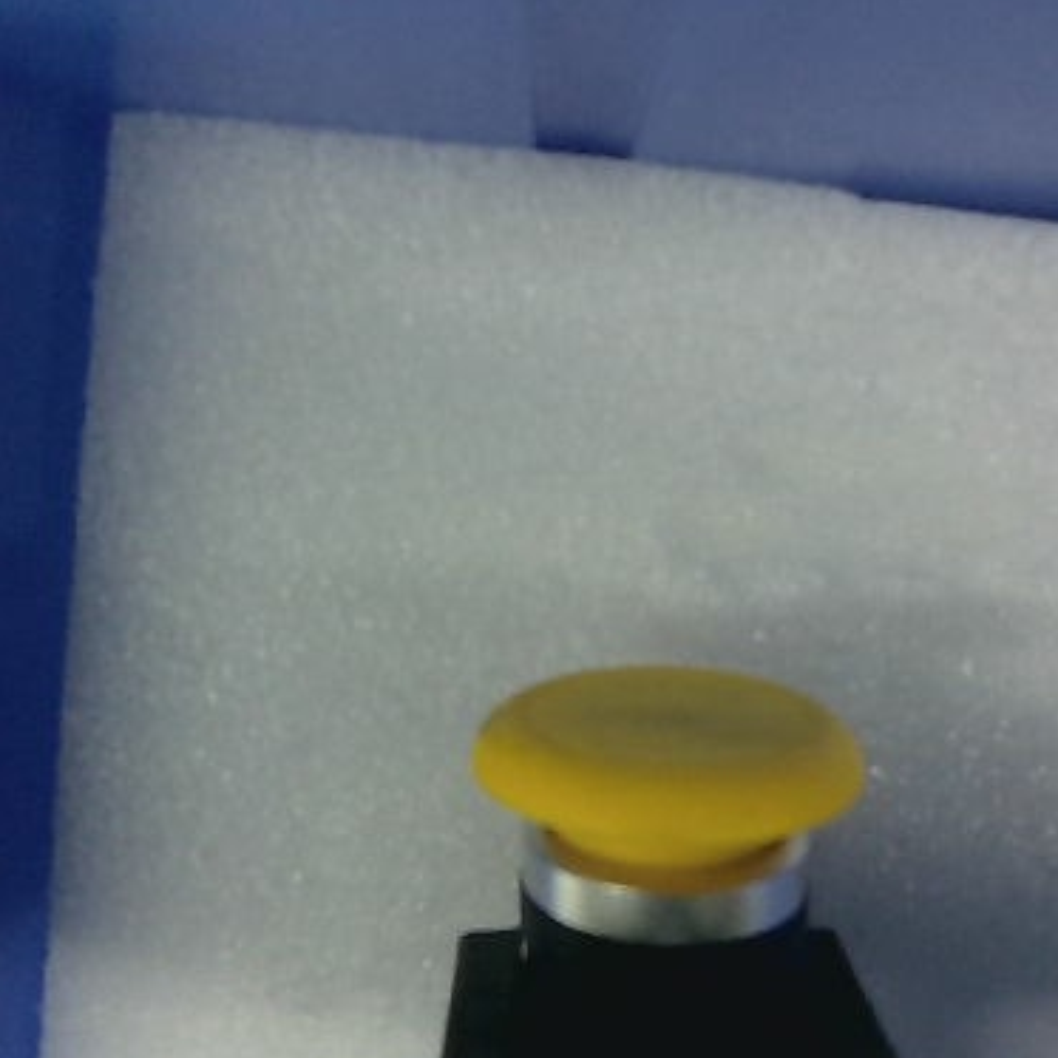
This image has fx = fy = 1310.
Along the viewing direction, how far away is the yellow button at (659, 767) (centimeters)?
14.7 cm
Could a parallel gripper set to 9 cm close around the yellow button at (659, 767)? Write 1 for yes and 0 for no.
1
